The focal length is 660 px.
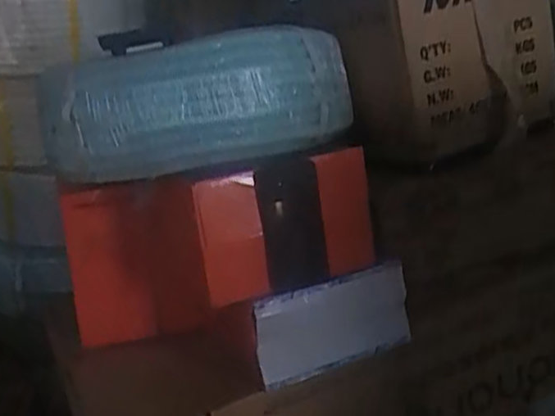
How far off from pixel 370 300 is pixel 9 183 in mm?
820

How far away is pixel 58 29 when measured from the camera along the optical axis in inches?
49.21

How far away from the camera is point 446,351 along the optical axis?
1.024 meters

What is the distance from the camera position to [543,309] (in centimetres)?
111.5

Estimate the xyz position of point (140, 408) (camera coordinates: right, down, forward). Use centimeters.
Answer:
(-22.0, 32.2, 104.6)

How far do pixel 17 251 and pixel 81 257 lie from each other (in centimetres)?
30.6

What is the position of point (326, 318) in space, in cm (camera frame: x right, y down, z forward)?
(6.5, 14.8, 87.4)

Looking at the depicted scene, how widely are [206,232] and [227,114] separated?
16.3cm

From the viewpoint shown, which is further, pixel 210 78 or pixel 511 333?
pixel 511 333

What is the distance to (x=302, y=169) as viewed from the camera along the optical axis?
0.883 meters

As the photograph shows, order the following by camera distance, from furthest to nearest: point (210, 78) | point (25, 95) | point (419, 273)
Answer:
point (25, 95)
point (419, 273)
point (210, 78)

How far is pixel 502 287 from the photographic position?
1035mm

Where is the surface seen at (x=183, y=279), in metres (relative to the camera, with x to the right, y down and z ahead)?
(-0.140, 0.107, 0.972)

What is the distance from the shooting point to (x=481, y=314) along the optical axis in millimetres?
1021

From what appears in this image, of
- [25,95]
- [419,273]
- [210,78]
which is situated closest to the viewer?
[210,78]

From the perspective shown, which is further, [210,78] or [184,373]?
[184,373]

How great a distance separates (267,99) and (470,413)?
0.603 meters

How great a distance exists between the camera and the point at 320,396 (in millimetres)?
912

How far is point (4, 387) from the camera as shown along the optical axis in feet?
4.106

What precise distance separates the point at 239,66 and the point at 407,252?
1.425ft

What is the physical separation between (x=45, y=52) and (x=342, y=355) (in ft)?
2.660

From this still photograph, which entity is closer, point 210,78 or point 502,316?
point 210,78

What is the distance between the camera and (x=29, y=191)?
129.2cm
